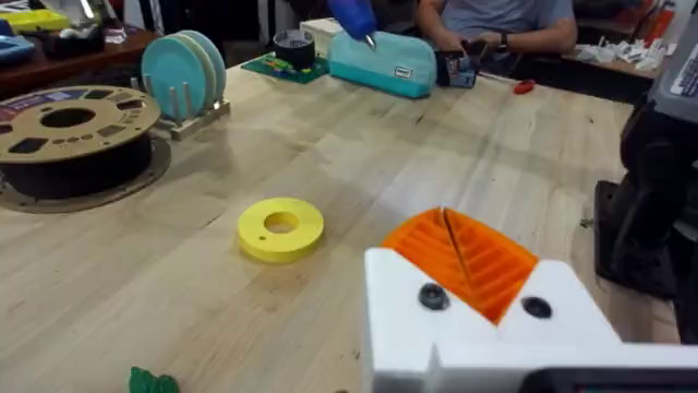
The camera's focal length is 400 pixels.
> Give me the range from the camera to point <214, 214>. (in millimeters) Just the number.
443
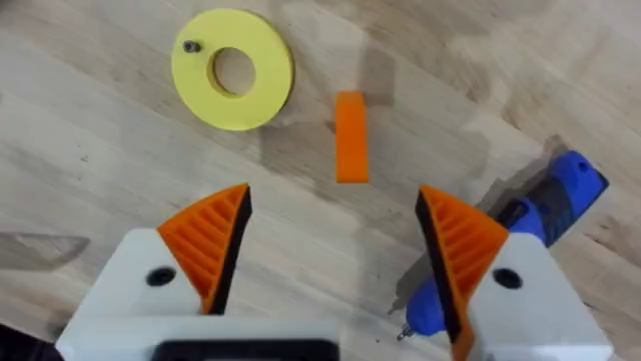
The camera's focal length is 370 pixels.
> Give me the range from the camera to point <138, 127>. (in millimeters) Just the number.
307
